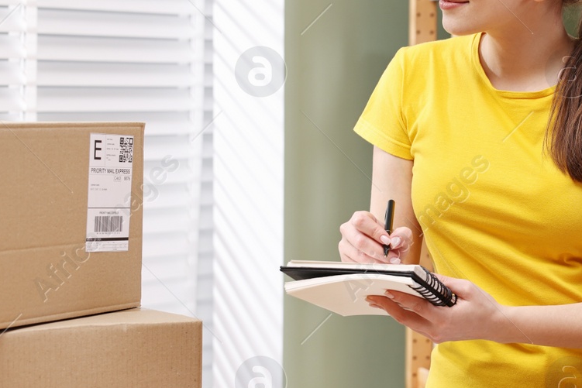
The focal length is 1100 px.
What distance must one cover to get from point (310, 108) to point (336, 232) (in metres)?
0.30

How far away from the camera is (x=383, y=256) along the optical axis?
1550mm

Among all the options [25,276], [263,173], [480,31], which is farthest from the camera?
[263,173]

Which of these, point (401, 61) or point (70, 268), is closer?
point (70, 268)

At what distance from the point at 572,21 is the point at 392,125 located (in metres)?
0.36

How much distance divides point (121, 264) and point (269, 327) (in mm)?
1247

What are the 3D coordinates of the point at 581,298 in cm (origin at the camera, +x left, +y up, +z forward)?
(-42, -15, 156)

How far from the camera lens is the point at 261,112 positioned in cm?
255

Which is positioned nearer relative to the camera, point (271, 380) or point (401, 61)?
point (401, 61)

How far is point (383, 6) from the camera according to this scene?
2.62m

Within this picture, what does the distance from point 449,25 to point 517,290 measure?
401 millimetres

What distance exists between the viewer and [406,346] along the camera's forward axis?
8.30ft

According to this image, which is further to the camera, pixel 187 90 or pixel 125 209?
pixel 187 90

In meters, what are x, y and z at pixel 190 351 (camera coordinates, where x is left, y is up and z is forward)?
(0.12, -0.18, 1.30)

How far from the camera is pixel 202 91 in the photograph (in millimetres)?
2617

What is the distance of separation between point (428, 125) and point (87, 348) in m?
0.67

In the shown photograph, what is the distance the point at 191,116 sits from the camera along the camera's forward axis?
2.61 metres

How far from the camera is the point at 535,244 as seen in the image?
61.8 inches

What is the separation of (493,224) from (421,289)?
35 cm

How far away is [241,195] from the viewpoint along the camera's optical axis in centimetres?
258

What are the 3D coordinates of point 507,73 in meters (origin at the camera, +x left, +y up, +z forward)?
(-0.33, 0.19, 1.67)

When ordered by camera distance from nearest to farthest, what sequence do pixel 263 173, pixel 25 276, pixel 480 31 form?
pixel 25 276
pixel 480 31
pixel 263 173

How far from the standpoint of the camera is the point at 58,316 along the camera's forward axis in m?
1.27
